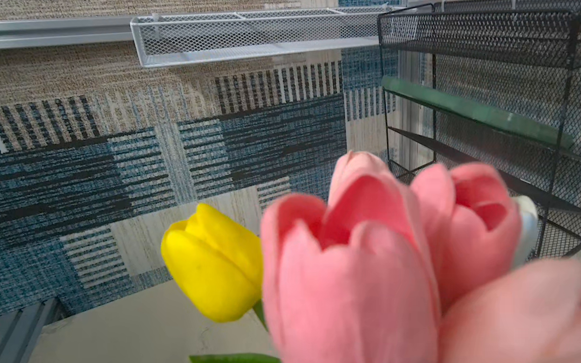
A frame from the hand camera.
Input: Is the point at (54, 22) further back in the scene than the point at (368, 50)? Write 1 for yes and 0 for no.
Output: 0
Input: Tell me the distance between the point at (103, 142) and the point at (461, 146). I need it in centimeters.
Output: 63.0 cm
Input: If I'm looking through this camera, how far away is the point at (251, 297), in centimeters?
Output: 13.0 cm
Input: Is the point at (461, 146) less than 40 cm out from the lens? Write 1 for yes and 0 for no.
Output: 0
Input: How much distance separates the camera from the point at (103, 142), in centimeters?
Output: 56.6 cm
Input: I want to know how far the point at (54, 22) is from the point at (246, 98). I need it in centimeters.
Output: 26.9 cm
